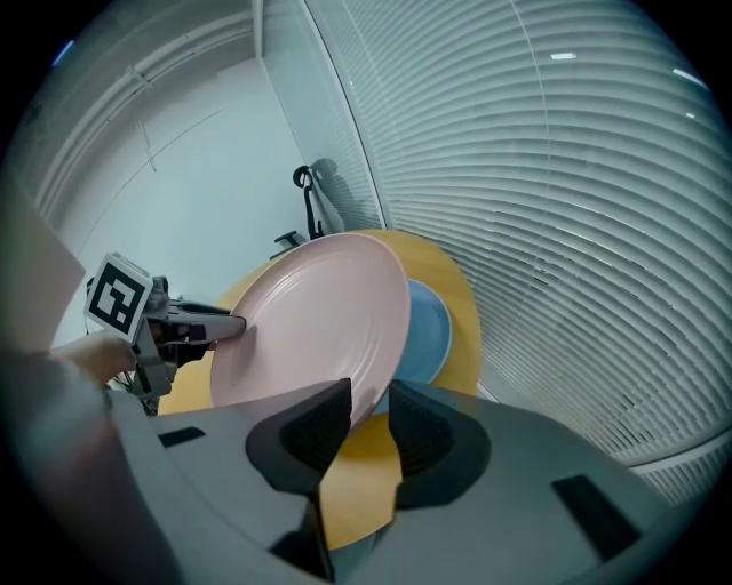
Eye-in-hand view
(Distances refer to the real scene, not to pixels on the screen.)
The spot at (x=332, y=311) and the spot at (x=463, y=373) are 18.5 cm apart.
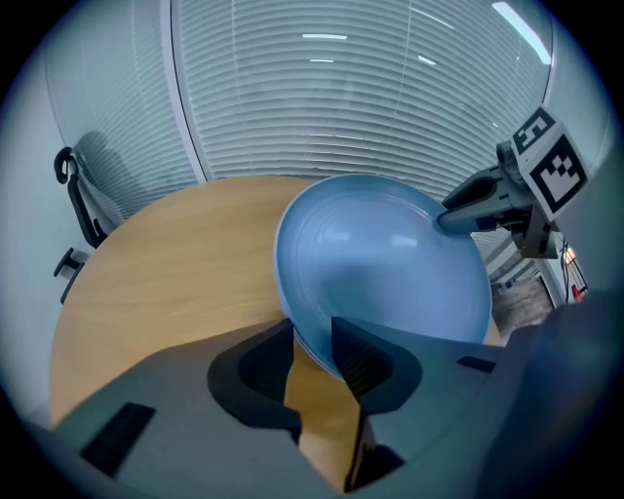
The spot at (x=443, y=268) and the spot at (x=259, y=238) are 26.3 cm apart.
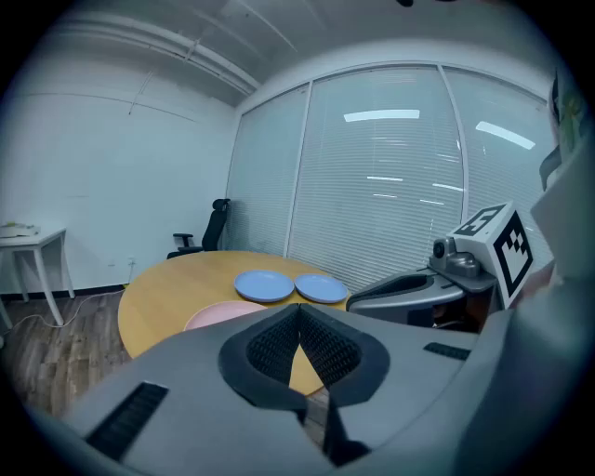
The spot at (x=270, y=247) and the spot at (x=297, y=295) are 81.4 cm apart.
